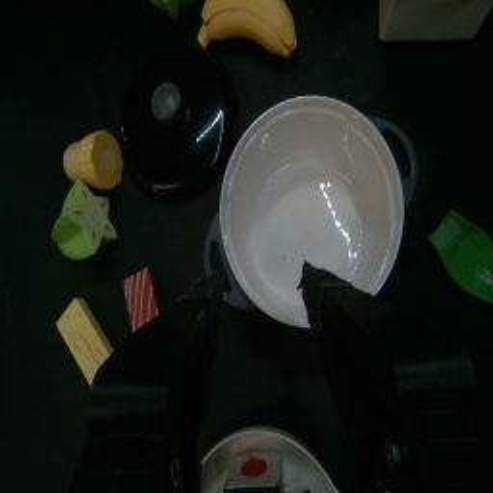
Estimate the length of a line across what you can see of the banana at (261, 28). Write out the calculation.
Actual span ≈ 8.9 cm
Edges: (201, 28), (295, 28)
Span in the image = 295 − 201 = 94 px
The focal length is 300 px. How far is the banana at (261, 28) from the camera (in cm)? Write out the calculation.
Distance from the camera = focal length × actual span / span in the image = 300 × 8.9 / 94 = 28.4 cm
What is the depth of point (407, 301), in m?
0.235
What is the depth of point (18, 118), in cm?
32.5
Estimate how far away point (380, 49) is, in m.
0.275
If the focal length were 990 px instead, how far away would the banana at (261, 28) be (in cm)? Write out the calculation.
Distance from the camera = focal length × actual span / span in the image = 990 × 8.9 / 94 = 93.7 cm
